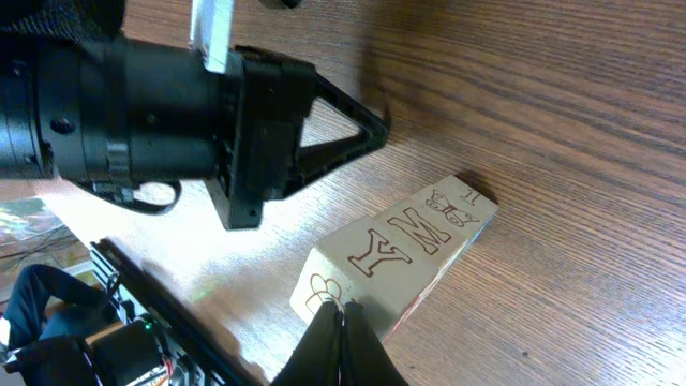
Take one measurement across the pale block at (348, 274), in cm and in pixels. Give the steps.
Physical size ≈ 3.1 cm
Edge pixels: (315, 247), (401, 316)
Apparent size = √((401 - 315)² + (316 - 247)²) = 110 px
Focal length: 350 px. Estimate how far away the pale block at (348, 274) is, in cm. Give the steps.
Distance = focal length · physical size / apparent size = 350 · 3.1 / 110 = 9.9 cm
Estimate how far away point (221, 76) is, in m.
0.14
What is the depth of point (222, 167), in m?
0.14
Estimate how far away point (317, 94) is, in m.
0.16
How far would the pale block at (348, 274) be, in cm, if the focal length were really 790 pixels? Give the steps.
Distance = focal length · physical size / apparent size = 790 · 3.1 / 110 = 22.3 cm
